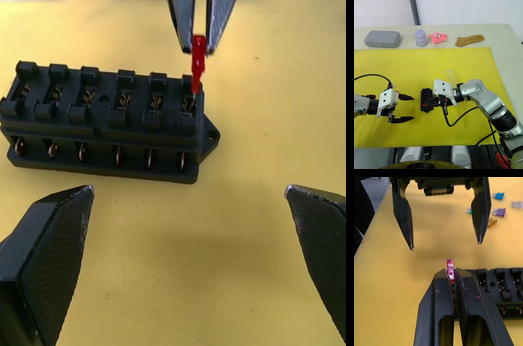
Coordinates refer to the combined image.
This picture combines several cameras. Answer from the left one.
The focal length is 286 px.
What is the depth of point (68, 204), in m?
0.08
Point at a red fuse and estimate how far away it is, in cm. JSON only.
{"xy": [198, 63], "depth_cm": 11.1}
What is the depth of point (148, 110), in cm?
13.5
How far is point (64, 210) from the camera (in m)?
0.08
